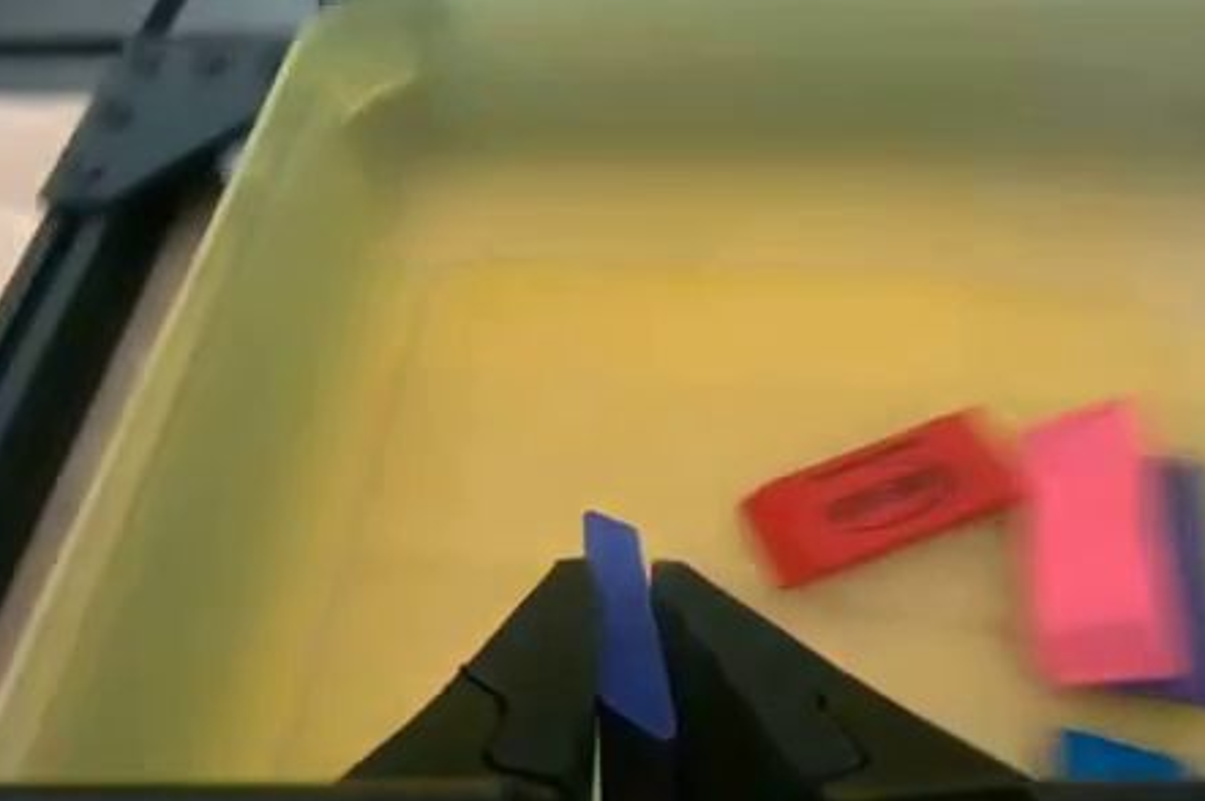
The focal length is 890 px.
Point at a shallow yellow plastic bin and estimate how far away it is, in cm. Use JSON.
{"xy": [650, 235], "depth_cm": 21.6}
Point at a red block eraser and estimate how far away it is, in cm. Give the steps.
Location: (928, 480)
Edges: (762, 542), (997, 454)
Apparent span = sqrt((997 - 762)^2 + (542 - 454)^2) = 251 px
Real span: about 5.0 cm
Depth = focal length * real span / apparent span = 890 * 5.0 / 251 = 17.7 cm
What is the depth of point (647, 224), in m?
0.217
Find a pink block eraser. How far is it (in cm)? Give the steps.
Location: (1102, 611)
Edges: (1083, 410), (1113, 681)
Apparent span = sqrt((1113 - 1083)^2 + (681 - 410)^2) = 273 px
Real span: about 5.2 cm
Depth = focal length * real span / apparent span = 890 * 5.2 / 273 = 17.0 cm
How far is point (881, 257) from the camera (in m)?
0.206
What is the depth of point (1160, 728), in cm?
15.2
